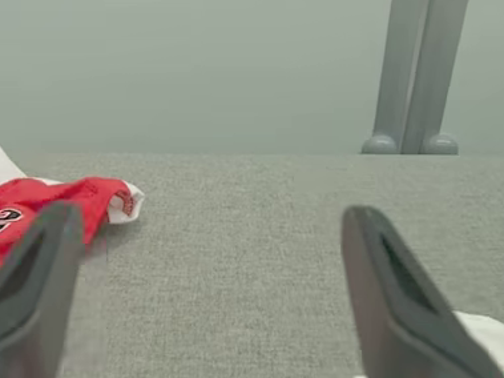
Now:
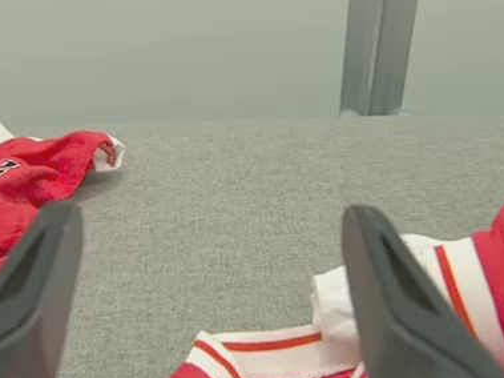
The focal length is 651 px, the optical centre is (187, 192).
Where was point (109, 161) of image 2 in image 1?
[126, 211]
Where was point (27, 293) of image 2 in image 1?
on the gripper
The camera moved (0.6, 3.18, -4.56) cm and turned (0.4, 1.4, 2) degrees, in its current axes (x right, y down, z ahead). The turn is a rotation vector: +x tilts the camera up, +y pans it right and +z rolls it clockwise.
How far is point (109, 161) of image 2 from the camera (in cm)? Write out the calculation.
Same point in image 1: (126, 211)
Lens distortion: small
With the camera's turn undone = (126, 211) rotated by (-0.4, -1.4, -2) degrees = (111, 218)
Shift in y = 218 − 161 = 57 px
Pixels from centre = 218 − 192 = 26 px
Depth = (focal length × move down − pixels from centre × move ahead) / shift = (651 × 3.18 − 26 × (-4.56)) / 57 = (2070.18 − (-118.56)) / 57 = 2188.74 / 57 = 38.4 cm
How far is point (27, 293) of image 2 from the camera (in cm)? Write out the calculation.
Same point in image 1: it moves with the camera, so can't triangulate
Depth by eye ≈ 8.6 cm
